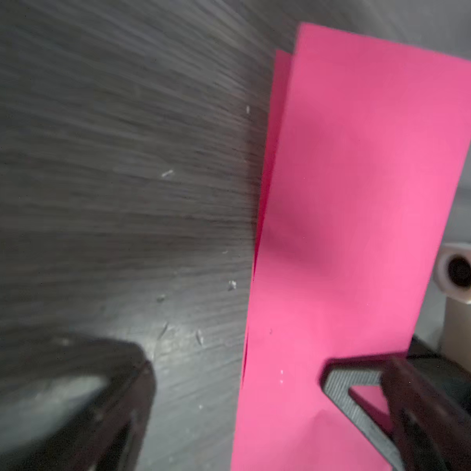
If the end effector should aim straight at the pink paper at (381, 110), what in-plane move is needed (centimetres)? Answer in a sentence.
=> The offset is 5.0 centimeters to the right and 7.9 centimeters up.
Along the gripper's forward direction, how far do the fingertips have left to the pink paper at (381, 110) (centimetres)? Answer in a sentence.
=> I'd say 5.8 centimeters.
